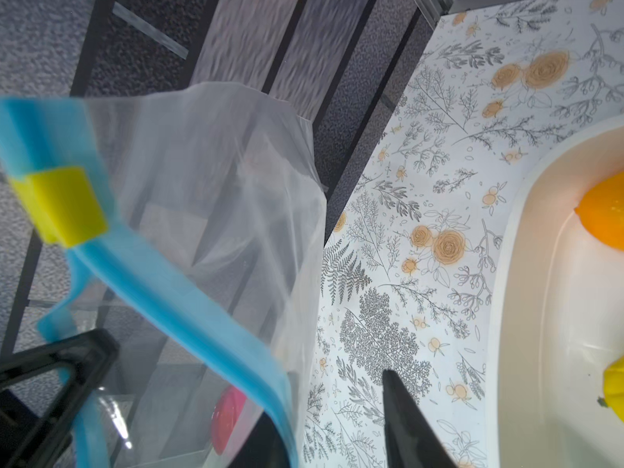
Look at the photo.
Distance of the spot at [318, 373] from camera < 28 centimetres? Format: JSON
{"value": false}

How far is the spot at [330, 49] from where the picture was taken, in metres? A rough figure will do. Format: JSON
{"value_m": 0.40}

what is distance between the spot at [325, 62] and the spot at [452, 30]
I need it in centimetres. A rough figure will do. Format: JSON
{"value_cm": 20}

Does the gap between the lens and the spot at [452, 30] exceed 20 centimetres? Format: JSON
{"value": true}

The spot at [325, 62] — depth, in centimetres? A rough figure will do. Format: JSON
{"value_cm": 41}

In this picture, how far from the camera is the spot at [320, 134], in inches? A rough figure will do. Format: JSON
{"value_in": 18}

